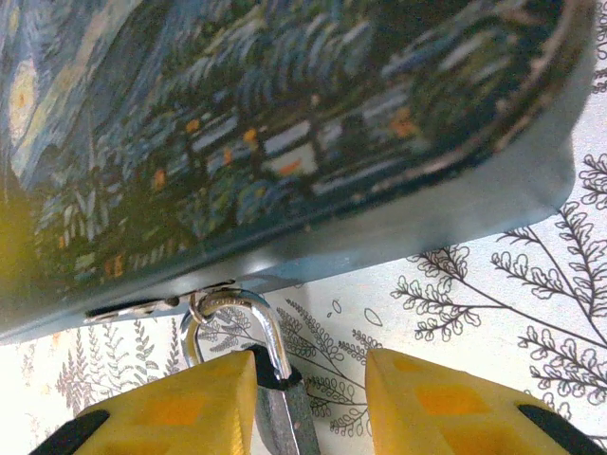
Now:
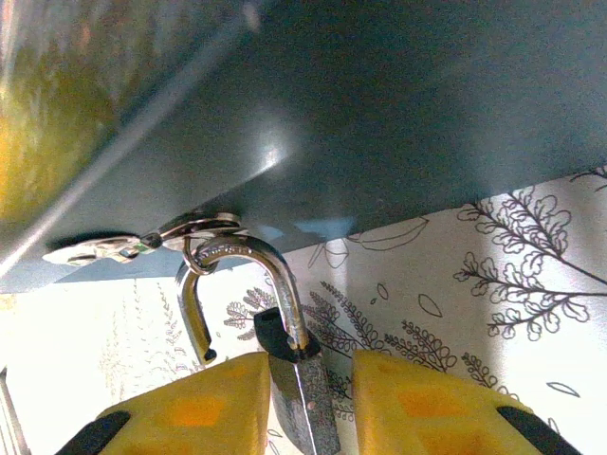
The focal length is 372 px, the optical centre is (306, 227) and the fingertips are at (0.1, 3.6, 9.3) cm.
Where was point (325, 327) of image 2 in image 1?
[290, 337]
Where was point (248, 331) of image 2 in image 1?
[221, 343]
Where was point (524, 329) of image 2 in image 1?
[439, 333]
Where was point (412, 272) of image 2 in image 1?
[359, 291]
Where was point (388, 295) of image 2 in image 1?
[341, 309]
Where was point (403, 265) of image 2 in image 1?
[353, 286]
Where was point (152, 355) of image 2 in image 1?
[121, 371]
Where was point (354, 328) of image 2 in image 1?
[314, 337]
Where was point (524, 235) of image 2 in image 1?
[439, 264]
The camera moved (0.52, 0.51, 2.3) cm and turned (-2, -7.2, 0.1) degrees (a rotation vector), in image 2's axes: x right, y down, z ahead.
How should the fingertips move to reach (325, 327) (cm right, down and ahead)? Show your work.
Match in image 1: (290, 337)
Lens distortion: small
With the camera's turn undone = (290, 337) rotated by (2, 7.2, -0.1) degrees = (337, 323)
Parallax in x = 337 − 325 = 12 px
Pixels from centre = 337 − 306 = 31 px
Depth = (focal length × move right − pixels from centre × move ahead) / parallax = (372 × 0.52 − 31 × 2.3) / 12 = (193.44 − 71.3) / 12 = 122.14 / 12 = 10.2 cm
Right of the camera = (x − centre x) × depth / focal length = (325 − 306) × 10.2 / 372 = 0.5 cm
Down from the camera = (y − centre y) × depth / focal length = (327 − 227) × 10.2 / 372 = 2.7 cm
From the fingertips = (right, down, depth) − fingertips = (0.5, 2.7, 10.2) − (0.1, 3.6, 9.3) = (0.4, -0.9, 0.9) cm
Between the fingers? maybe
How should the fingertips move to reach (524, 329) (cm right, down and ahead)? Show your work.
Match in image 1: (439, 333)
Lens distortion: small
With the camera's turn undone = (439, 333) rotated by (2, 7.2, -0.1) degrees = (493, 324)
Parallax in x = 493 − 524 = -31 px
Pixels from centre = 493 − 306 = 187 px
Depth = (focal length × move right − pixels from centre × move ahead) / parallax = (372 × 0.52 − 187 × 2.3) / (-31) = (193.44 − 430.1) / (-31) = -236.66 / (-31) = 7.6 cm
Right of the camera = (x − centre x) × depth / focal length = (524 − 306) × 7.6 / 372 = 4.5 cm
Down from the camera = (y − centre y) × depth / focal length = (329 − 227) × 7.6 / 372 = 2.1 cm
From the fingertips = (right, down, depth) − fingertips = (4.5, 2.1, 7.6) − (0.1, 3.6, 9.3) = (4.4, -1.5, -1.7) cm
Between the fingers? no
